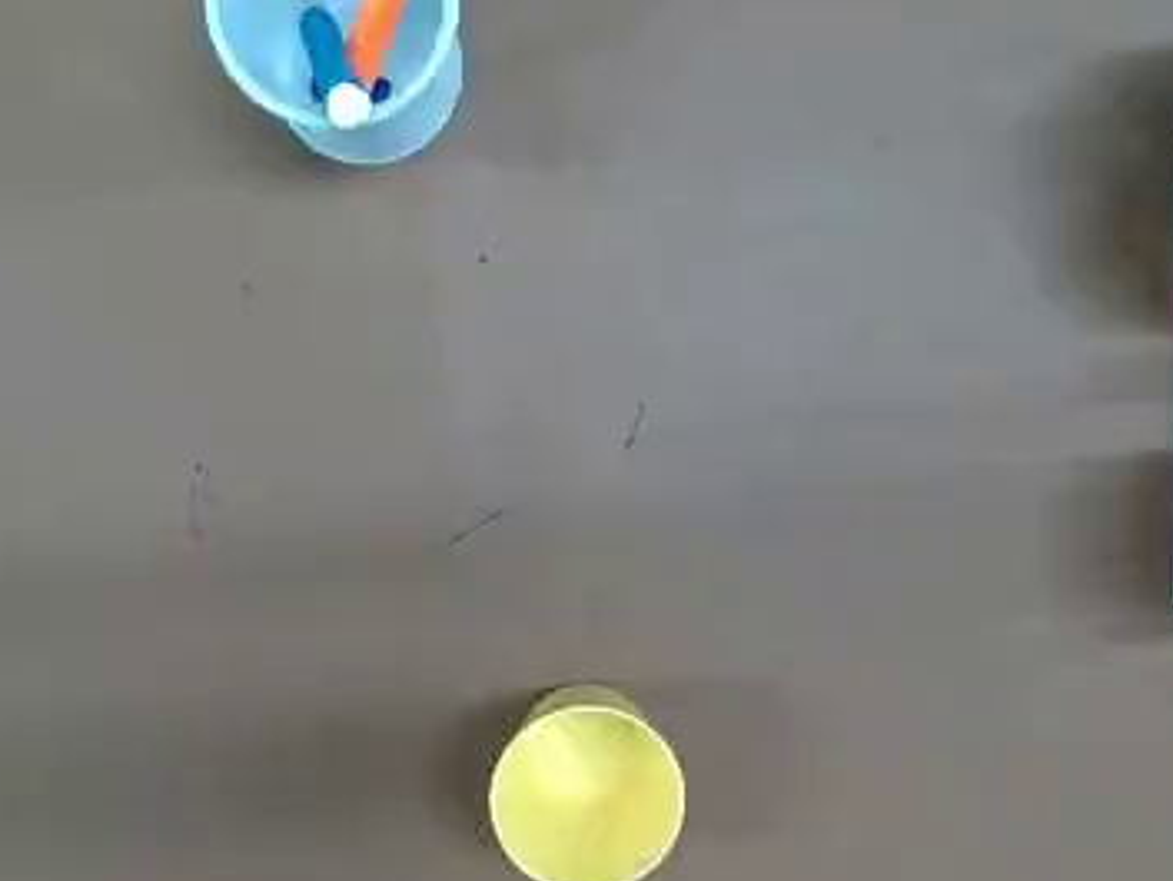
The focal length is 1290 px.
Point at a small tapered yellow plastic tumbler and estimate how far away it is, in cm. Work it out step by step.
Location: (589, 792)
Endpoints: (508, 737), (667, 852)
Size in pixels = √((667 − 508)² + (852 − 737)²) = 196 px
Actual size ≈ 7.9 cm
Distance from the camera = focal length × actual size ÷ size in pixels = 1290 × 7.9 ÷ 196 = 52.0 cm
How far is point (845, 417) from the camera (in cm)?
56.7
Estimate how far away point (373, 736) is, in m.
0.584
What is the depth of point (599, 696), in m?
0.539
